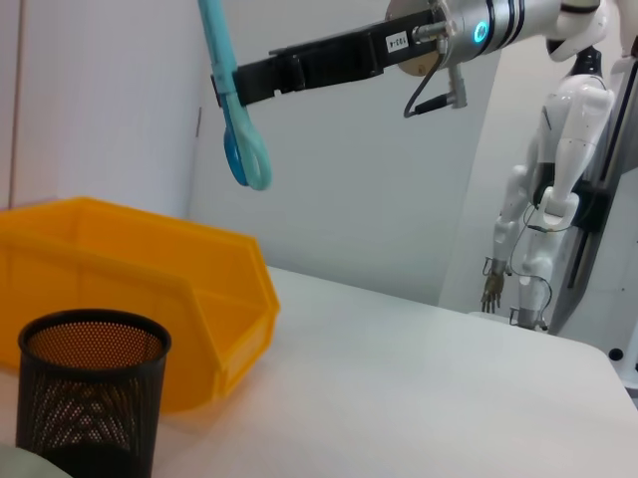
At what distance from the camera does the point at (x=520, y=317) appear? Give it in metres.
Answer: Depth: 1.92 m.
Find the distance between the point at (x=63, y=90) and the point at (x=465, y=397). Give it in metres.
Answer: They're about 0.47 m apart.
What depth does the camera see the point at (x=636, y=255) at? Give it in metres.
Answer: Depth: 1.96 m.
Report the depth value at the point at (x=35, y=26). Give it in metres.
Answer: Depth: 0.50 m.
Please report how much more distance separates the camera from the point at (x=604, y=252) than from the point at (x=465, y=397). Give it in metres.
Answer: The point at (x=604, y=252) is 1.40 m farther back.
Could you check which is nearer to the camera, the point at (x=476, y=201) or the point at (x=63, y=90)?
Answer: That's the point at (x=63, y=90).
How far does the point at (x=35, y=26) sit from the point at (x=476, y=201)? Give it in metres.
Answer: roughly 2.47 m
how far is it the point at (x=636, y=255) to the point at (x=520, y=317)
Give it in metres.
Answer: Around 0.43 m, point to point.
